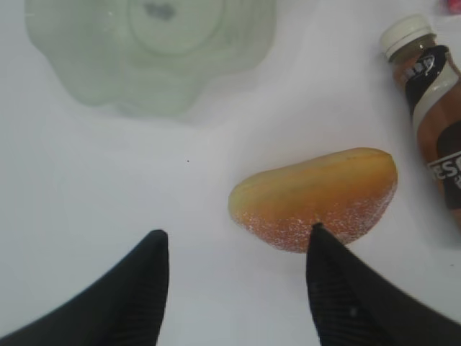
Question: Teleop check — nudging the hand 5.8 cm forward, would it still be short of the bread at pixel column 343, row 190? Write 1 for yes and 0 for no.
Answer: 1

Question: Compute the lateral displacement of the coffee bottle from the center of the fingertips. Give it in cm. Roughly is fine. Answer in a sentence.
Answer: The left/right gap between the gripper fingers and the coffee bottle measures 12 cm right.

Question: Along the approach axis only, how far from the fingertips to the coffee bottle? Give it in cm. Roughly is fine. Answer in a sentence.
Answer: The approach-axis offset between the TCP and the coffee bottle is 14 cm.

Question: How much lateral travel brings the tool tip in line with the bread? Give it in cm. Roughly is fine. Answer in a sentence.
Answer: The off-center distance of the bread from the gripper centerline is 7 cm right.

Question: I want to point straight at the coffee bottle. In my camera view, up or down? Answer in a sentence.
Answer: In image space, the end effector points at the coffee bottle after moving up.

